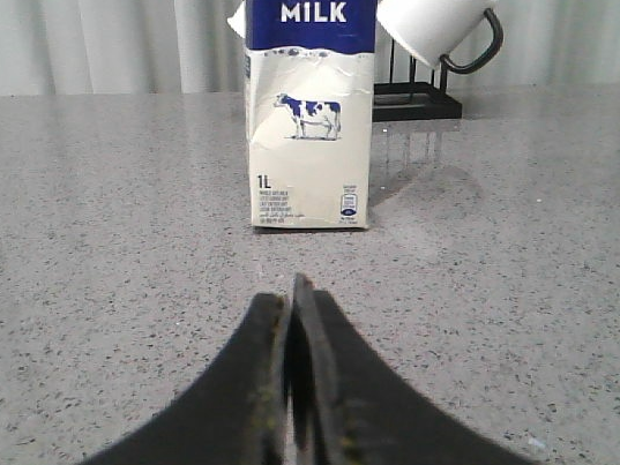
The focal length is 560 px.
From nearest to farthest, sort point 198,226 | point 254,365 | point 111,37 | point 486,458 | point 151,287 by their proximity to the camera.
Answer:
point 486,458 → point 254,365 → point 151,287 → point 198,226 → point 111,37

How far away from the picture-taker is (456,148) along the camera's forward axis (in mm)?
510

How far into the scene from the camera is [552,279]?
0.998 feet

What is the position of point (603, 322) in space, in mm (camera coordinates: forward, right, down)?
(269, 134, 41)

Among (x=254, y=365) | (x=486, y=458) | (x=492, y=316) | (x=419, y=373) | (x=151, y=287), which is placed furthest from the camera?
(x=151, y=287)

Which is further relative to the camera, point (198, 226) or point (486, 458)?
point (198, 226)

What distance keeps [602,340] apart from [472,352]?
2.28 inches

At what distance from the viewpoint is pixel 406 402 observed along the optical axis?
3.03 inches

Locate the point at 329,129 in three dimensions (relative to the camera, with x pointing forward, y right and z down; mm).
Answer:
(324, 11, -59)

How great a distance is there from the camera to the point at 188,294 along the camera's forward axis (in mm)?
293

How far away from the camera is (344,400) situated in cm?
7.6

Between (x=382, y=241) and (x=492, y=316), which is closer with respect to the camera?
(x=492, y=316)

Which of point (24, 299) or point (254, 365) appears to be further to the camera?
point (24, 299)

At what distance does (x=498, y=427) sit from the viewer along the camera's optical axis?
0.212 m

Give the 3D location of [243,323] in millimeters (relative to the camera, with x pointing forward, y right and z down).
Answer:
(104, -12, 17)

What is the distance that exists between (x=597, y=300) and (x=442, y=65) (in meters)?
0.346

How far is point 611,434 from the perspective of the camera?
209mm

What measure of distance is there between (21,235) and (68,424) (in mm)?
186

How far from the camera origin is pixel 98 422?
214mm

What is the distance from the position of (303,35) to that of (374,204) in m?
0.136

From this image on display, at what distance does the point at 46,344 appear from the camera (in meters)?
0.257

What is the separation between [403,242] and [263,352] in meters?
0.259

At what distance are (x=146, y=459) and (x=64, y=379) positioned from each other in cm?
19.7
